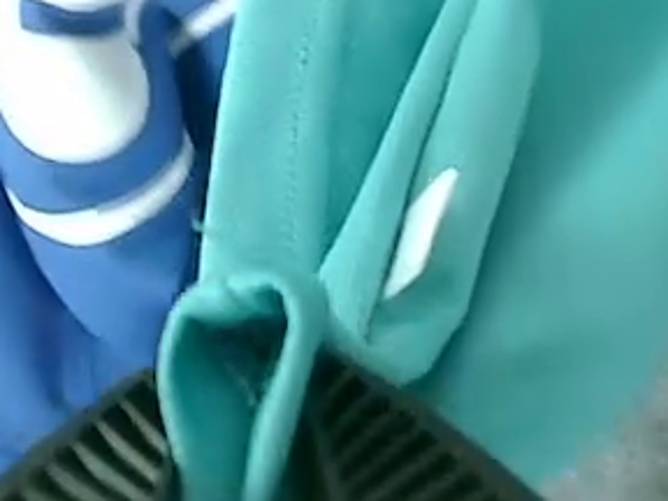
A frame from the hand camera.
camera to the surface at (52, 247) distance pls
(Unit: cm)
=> 20 cm
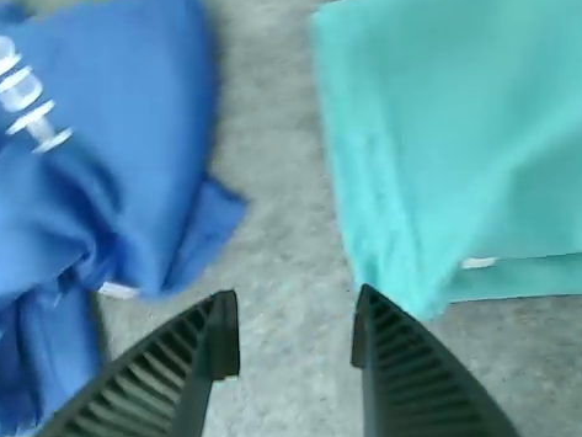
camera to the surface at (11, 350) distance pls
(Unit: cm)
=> 26 cm
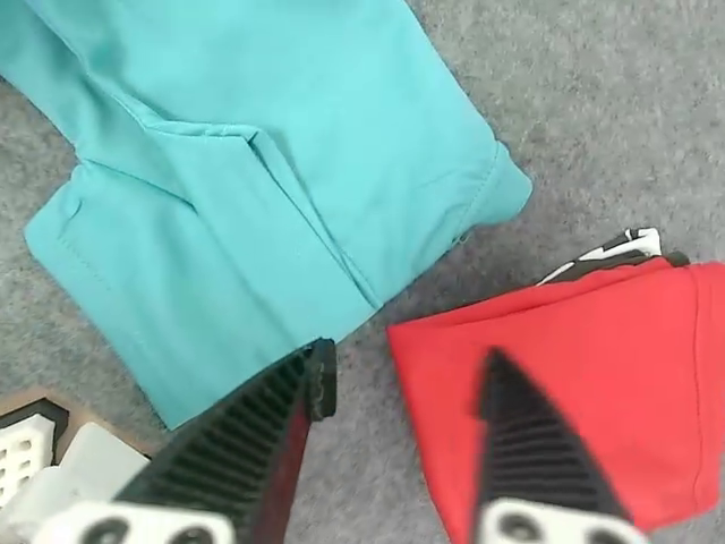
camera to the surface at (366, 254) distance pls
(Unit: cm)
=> 27 cm
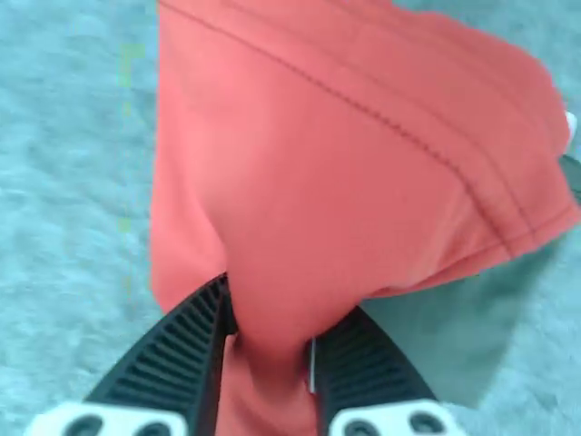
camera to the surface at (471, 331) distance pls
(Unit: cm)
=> 22 cm
